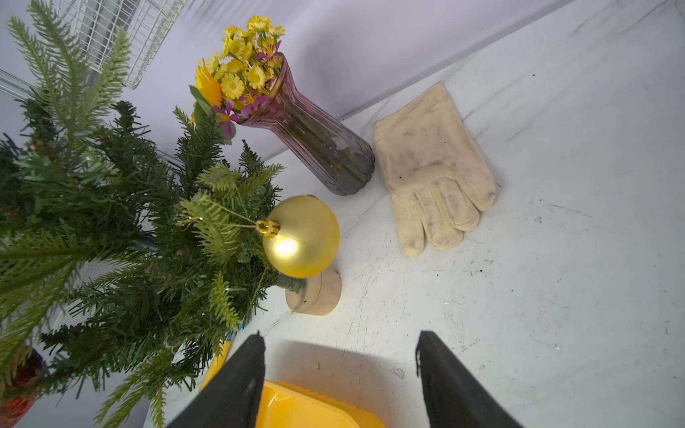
Q1. The gripper must shift which way to line up with the soiled cream glove, left or right?
A1. The soiled cream glove? right.

Q2. The soiled cream glove: still ahead of the fingertips after they advance 20 centimetres in the direction they face? Return a boolean.
A2. true

